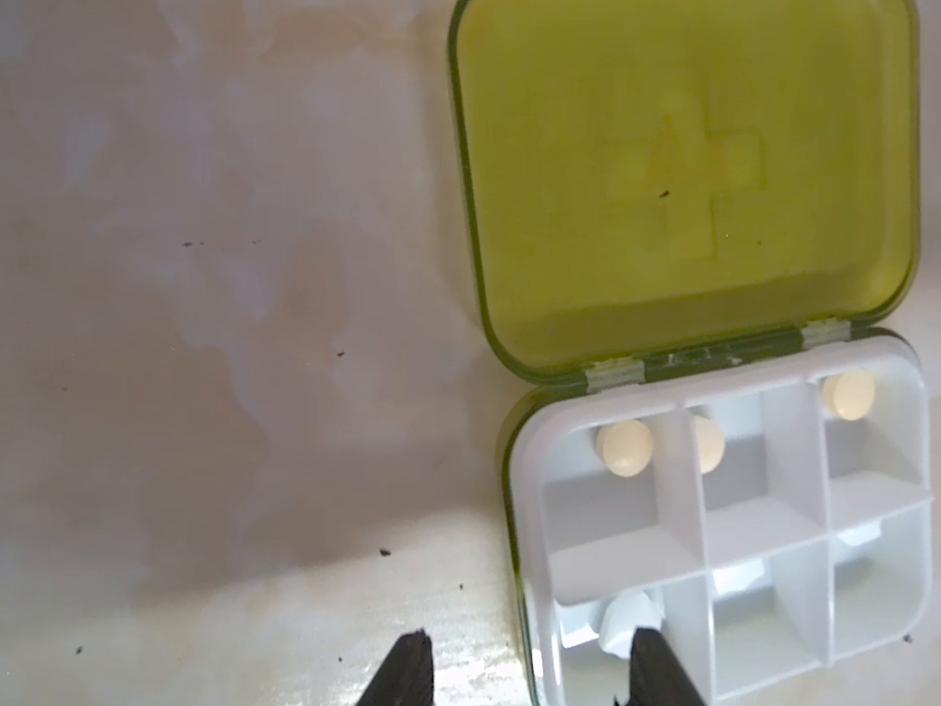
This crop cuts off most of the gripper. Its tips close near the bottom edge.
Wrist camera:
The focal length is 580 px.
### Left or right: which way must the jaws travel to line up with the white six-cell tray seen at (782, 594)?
right

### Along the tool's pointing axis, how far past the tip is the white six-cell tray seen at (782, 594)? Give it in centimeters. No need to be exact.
about 3cm

